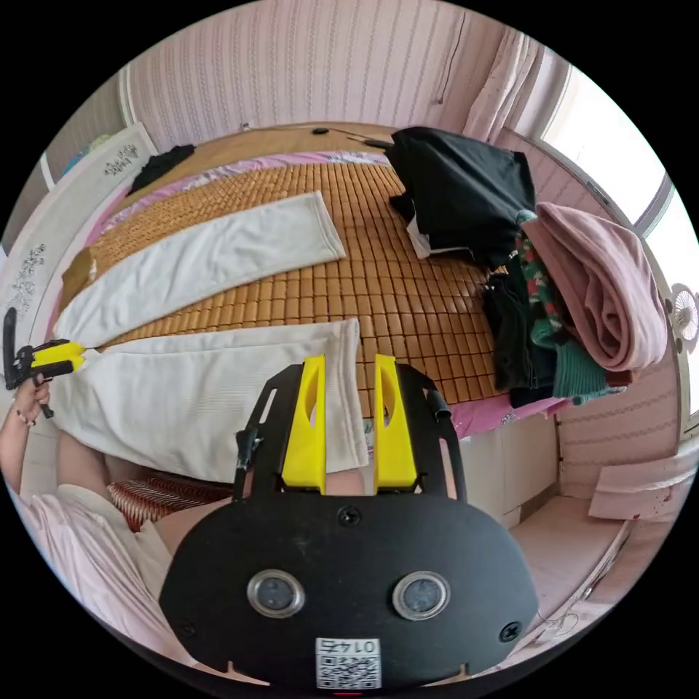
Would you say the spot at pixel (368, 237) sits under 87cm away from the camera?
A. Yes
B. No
A.

